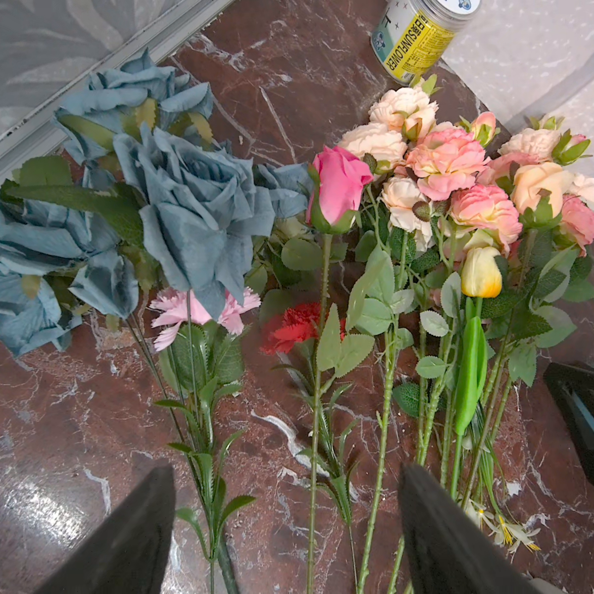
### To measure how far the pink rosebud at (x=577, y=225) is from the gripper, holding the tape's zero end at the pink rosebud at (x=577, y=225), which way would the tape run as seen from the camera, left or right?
Left.

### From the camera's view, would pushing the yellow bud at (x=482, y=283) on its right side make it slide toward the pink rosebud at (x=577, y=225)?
No.

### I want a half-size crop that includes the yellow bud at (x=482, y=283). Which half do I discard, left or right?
Left.

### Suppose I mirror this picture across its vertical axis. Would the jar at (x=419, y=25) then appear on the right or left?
Left.

